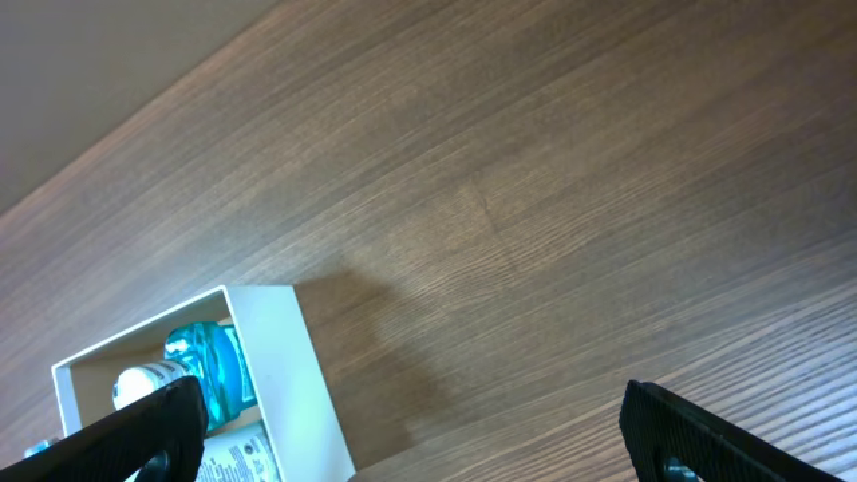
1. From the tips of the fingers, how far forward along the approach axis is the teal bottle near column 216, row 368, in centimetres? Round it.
17 centimetres
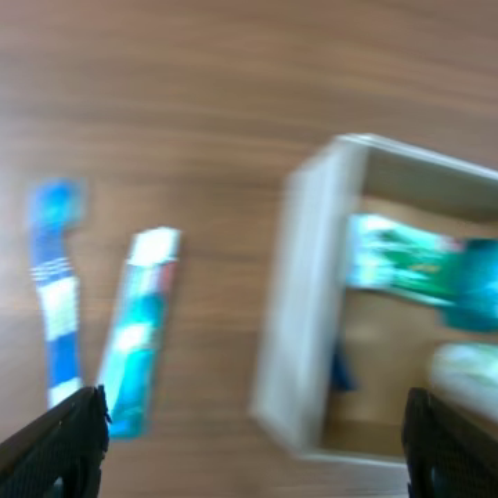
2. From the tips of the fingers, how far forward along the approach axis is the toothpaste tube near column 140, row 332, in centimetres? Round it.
19 centimetres
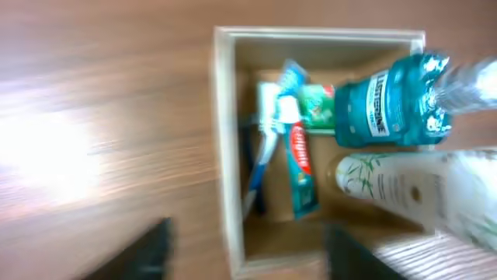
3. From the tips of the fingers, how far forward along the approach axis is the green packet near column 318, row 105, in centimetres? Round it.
21 centimetres
